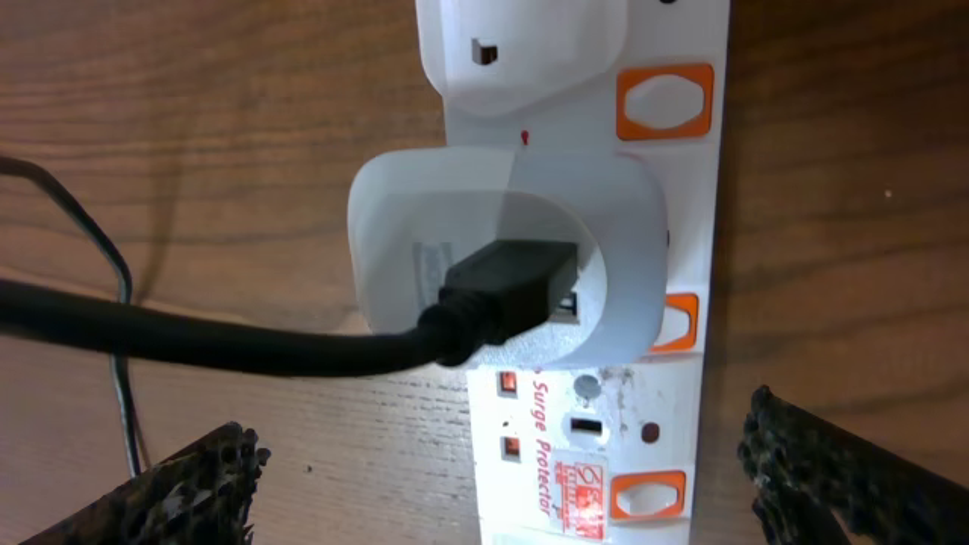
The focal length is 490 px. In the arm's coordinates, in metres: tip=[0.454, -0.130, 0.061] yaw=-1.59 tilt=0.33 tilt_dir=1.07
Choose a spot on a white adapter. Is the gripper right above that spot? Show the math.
White adapter: at (445, 199)
Going straight down, the gripper lands at: (545, 318)
Error right in the picture ≈ -0.011 m
Error up in the picture ≈ 0.046 m
Picture right, in the arm's axes = (cos(yaw), sin(yaw)) = (cos(-1.59), sin(-1.59)) = (-0.019, -1.000)
Picture up, in the arm's axes = (-sin(yaw), cos(yaw)) = (1.000, -0.019)
Move = error right × picture right + error up × picture up = -0.011 × (-0.019, -1.000) + 0.046 × (1.000, -0.019) = (0.046, 0.010) m
Target = tip + move = (0.454, -0.130) + (0.046, 0.010) = (0.500, -0.120) m
Distance to move = √(0.046² + 0.010²) = 0.047 m
Lined up (within 0.02 m)? 0.047 ≥ 0.02, so no
